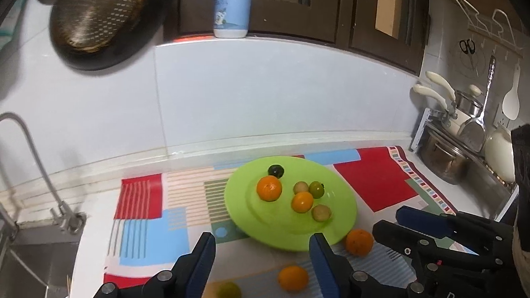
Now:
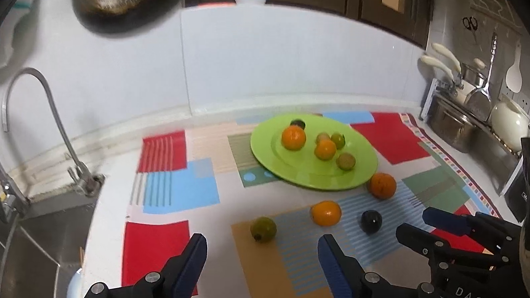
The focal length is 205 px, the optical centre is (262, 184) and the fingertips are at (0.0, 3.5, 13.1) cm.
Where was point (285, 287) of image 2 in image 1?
out of view
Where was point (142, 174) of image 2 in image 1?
[119, 221]
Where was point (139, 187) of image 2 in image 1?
[116, 236]
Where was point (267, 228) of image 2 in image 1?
[232, 294]
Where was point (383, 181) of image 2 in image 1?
[358, 242]
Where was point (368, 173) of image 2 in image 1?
[344, 229]
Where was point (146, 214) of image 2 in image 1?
[122, 266]
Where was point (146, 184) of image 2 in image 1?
[123, 232]
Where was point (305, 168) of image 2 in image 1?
[278, 223]
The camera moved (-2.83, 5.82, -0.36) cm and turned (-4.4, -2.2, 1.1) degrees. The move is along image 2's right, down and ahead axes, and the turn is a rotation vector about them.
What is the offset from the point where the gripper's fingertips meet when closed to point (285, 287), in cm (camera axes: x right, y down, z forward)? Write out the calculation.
Match in image 1: out of view, so can't triangulate
Estimated depth ≈ 18.2 cm
Right of the camera ≈ 2.2 cm
Down from the camera ≈ 10.1 cm
From the fingertips = (right, down, depth) - fingertips = (2.2, 10.1, 18.2) - (0.0, 3.5, 13.1) = (2.2, 6.6, 5.1) cm
Between the fingers? no
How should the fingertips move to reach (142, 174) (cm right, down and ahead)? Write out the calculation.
Match in image 1: (119, 221)
Lens distortion: too large to triangulate
Estimated depth ≈ 28.0 cm
Right of the camera ≈ -18.7 cm
Down from the camera ≈ -1.5 cm
From the fingertips = (right, down, depth) - fingertips = (-18.7, -1.5, 28.0) - (0.0, 3.5, 13.1) = (-18.7, -5.0, 14.9) cm
Between the fingers? no
